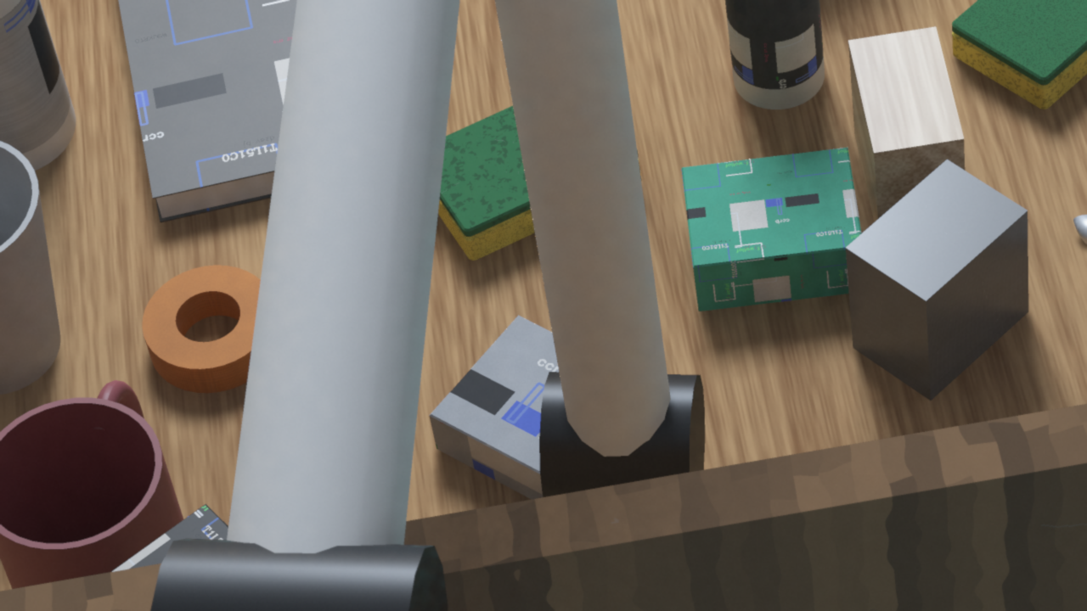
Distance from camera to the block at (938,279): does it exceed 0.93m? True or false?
true
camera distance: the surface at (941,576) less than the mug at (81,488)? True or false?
true
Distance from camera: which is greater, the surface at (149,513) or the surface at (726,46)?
the surface at (726,46)
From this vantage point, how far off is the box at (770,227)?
1.72m
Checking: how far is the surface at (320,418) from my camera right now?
0.90m
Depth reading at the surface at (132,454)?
1.62m
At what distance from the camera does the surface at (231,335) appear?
1.74m
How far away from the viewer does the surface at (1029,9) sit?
1.81m
